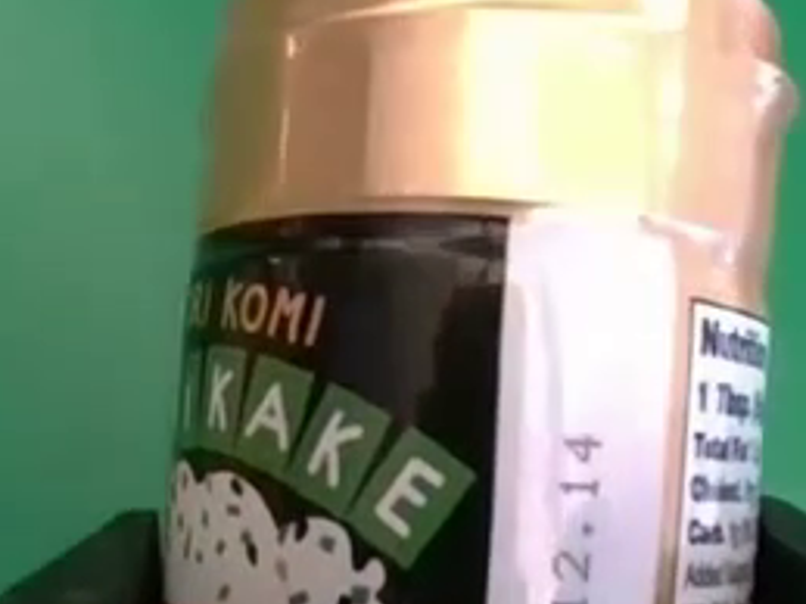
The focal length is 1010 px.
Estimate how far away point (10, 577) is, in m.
0.163
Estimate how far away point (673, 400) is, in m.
0.090
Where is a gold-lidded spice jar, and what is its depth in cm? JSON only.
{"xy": [468, 499], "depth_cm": 8.6}
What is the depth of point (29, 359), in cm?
17.0
